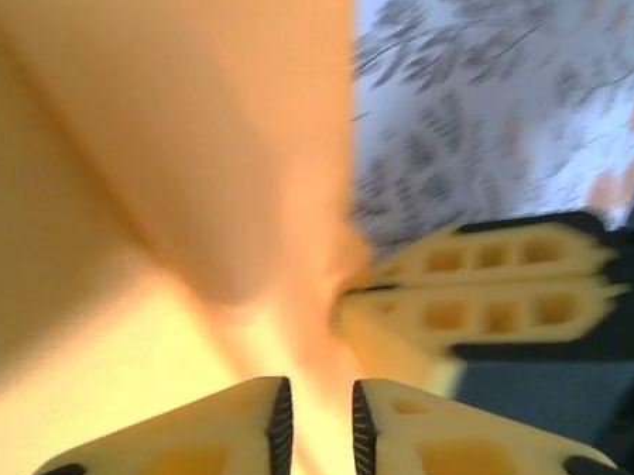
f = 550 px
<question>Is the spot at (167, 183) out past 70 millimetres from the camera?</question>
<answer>yes</answer>
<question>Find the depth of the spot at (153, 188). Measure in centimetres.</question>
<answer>around 10.3 centimetres</answer>
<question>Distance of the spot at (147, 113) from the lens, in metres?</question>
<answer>around 0.097 metres</answer>
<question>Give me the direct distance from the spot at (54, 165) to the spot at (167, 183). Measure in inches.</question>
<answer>around 0.8 inches</answer>
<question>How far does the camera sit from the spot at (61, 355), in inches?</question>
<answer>around 4.0 inches</answer>
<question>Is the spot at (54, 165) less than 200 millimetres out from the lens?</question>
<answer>yes</answer>
